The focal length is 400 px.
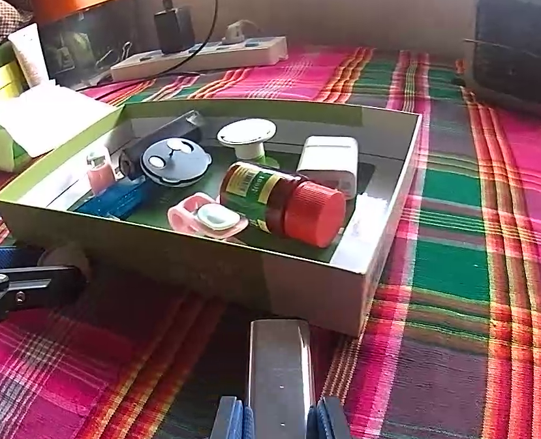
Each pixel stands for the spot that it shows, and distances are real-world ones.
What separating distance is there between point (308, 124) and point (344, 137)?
37 mm

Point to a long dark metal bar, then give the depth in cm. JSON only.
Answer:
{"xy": [282, 393], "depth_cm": 11.6}

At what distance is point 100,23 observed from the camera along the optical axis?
2.144 feet

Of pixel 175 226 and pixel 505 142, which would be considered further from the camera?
pixel 505 142

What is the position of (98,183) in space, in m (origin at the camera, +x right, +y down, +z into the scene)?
(-0.116, -0.029, 0.256)

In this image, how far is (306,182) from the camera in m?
0.189

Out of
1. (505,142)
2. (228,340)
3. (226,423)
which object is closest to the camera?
(226,423)

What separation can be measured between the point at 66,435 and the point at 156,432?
0.041 metres

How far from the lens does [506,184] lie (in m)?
0.232

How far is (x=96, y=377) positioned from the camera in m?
0.150

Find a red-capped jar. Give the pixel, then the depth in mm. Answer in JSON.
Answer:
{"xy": [284, 197], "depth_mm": 184}

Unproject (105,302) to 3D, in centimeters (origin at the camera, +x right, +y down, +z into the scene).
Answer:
(-8.3, 3.9, 18.5)

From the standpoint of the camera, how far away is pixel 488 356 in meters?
0.135

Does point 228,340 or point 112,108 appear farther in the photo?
point 112,108

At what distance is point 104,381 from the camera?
148 mm

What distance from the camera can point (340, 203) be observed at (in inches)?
7.37

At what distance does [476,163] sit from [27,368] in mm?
300

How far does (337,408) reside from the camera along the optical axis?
101 millimetres

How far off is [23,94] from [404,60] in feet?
1.537
